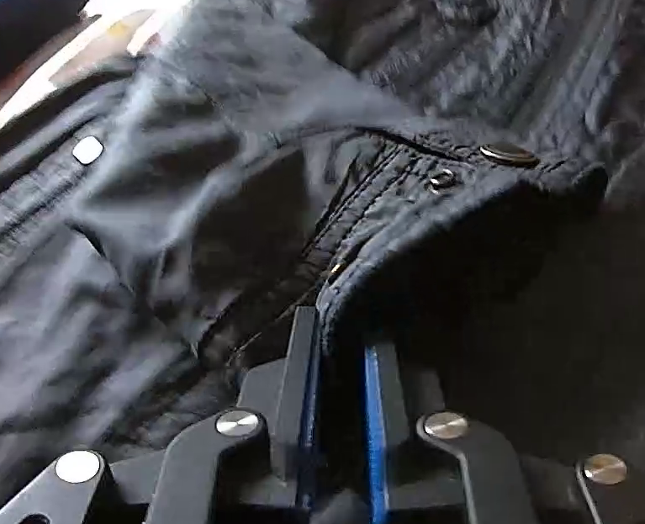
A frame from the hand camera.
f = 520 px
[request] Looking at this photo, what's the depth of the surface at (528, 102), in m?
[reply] I'd say 0.211 metres.
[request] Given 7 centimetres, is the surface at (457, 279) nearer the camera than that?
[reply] no
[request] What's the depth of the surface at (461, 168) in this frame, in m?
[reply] That's 0.130 metres.
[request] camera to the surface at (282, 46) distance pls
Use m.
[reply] Depth: 0.244 metres.
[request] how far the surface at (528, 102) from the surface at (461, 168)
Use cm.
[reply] Roughly 10.9 centimetres.
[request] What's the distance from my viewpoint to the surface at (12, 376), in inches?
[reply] Maybe 5.9 inches.
